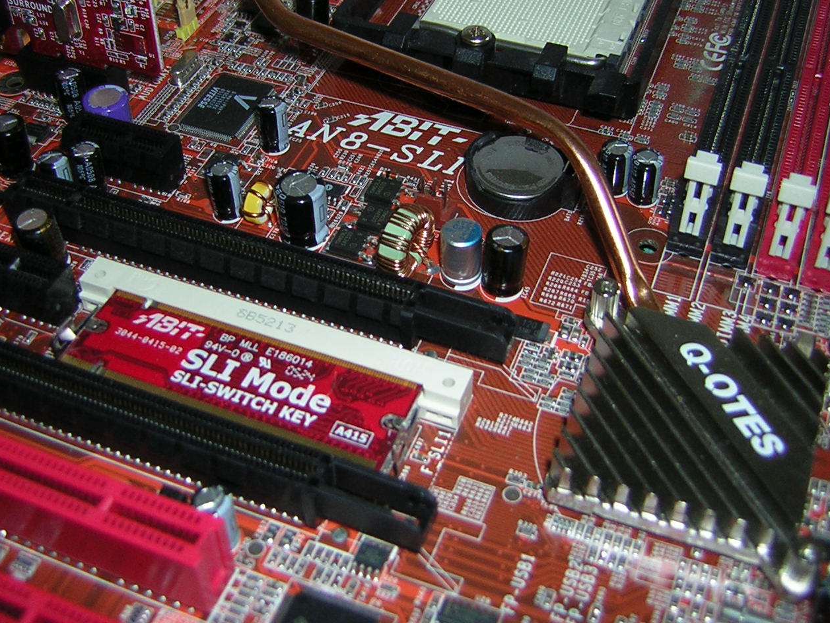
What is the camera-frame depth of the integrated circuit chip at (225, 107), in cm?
25.9
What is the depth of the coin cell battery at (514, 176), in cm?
24.0
